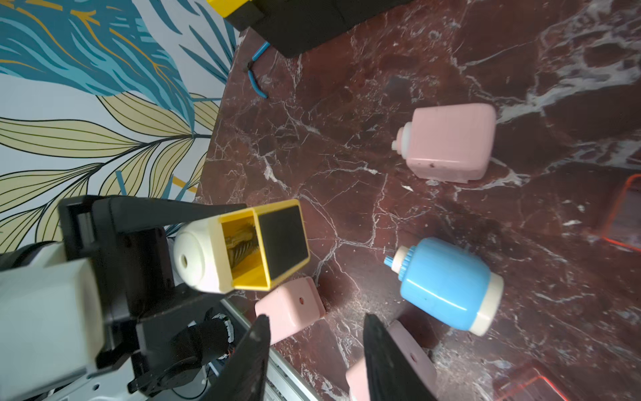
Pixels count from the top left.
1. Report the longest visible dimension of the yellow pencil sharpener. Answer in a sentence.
I'd say 93 millimetres.
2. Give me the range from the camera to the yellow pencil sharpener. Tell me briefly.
Roughly 175 millimetres from the viewpoint.
